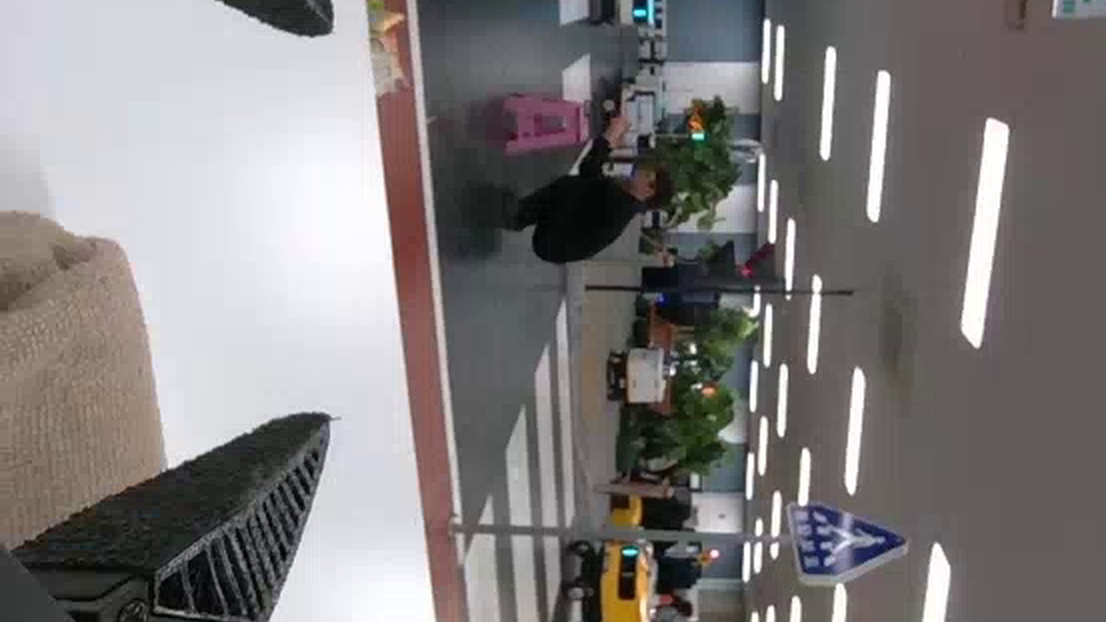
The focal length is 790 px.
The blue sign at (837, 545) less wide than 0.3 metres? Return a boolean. false
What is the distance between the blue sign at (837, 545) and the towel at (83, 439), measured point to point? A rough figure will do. approximately 3.6 metres
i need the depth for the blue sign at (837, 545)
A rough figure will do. approximately 3.4 metres
